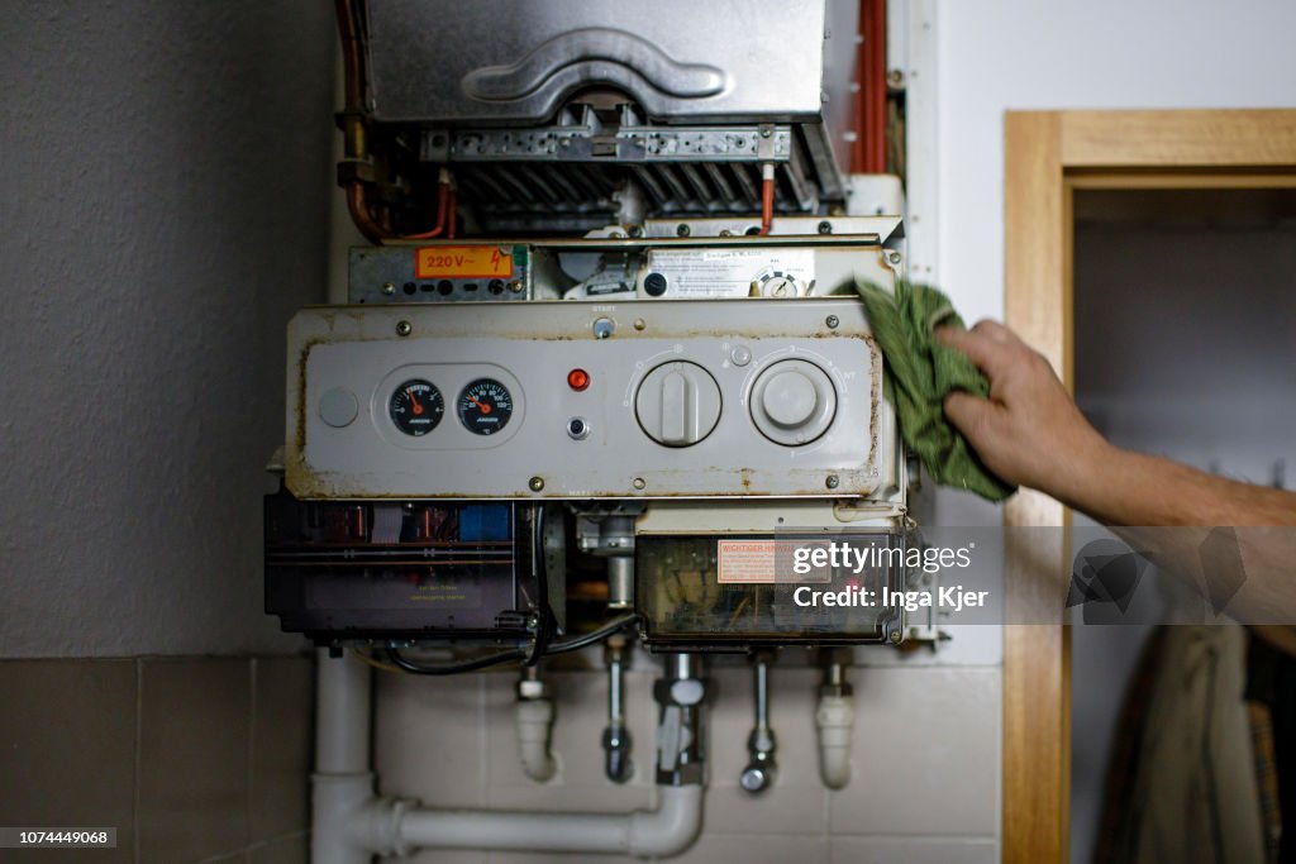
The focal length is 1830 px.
- the white plastic pipe @ (834, 739) width across: 0.02 m
- Euclidean distance the white plastic pipe @ (834, 739) to the boiler control panel @ (586, 401): 0.42 m
- real distance the black electrical cable @ (514, 652) to the green cloth @ (928, 381): 0.33 m
- closer: the boiler control panel @ (586, 401) or the metal pipe fitting @ (615, 714): The boiler control panel
- the boiler control panel @ (586, 401) length estimate: 0.37 m
- camera depth of the white plastic pipe @ (834, 739): 1.40 m
